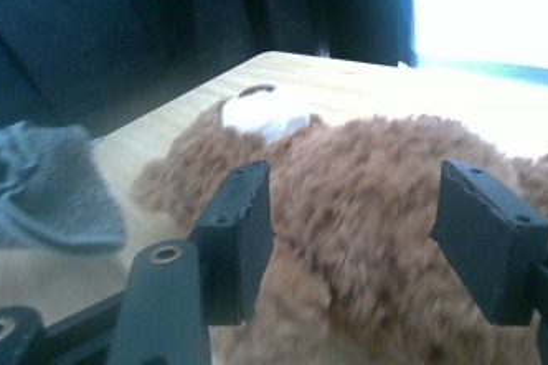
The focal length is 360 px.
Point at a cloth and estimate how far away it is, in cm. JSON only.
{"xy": [42, 184], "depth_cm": 23.4}
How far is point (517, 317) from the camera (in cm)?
7.2
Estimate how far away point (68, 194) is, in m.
0.245
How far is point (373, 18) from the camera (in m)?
1.667
